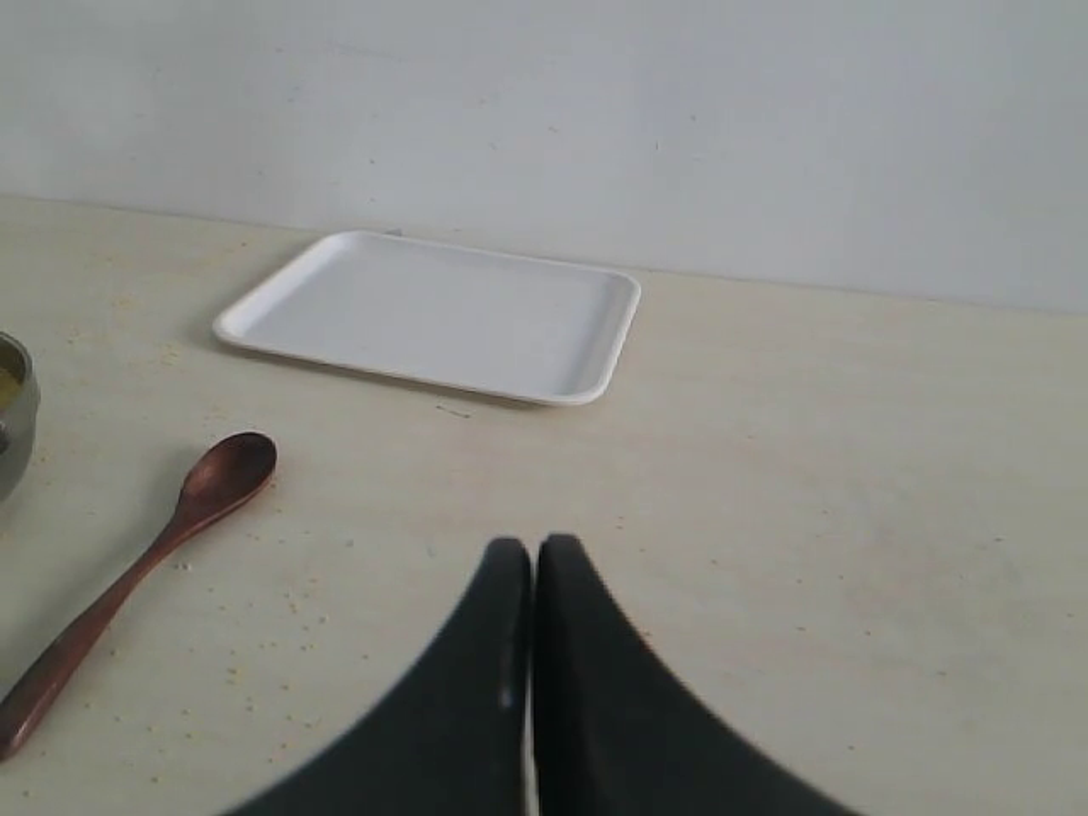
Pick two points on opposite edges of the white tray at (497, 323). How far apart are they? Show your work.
Physical size ~ 25.9 cm
Opposite edges: (256, 286), (621, 344)
Size in pixels = sqrt((621 - 256)**2 + (344 - 286)**2) = 370 px
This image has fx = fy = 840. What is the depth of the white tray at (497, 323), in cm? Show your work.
Depth = focal length * physical size / size in pixels = 840 * 25.9 / 370 = 58.8 cm
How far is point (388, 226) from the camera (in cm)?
69.7
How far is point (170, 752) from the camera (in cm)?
30.3
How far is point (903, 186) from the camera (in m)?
0.596
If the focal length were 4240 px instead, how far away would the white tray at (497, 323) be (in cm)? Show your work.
Depth = focal length * physical size / size in pixels = 4240 * 25.9 / 370 = 296.8 cm
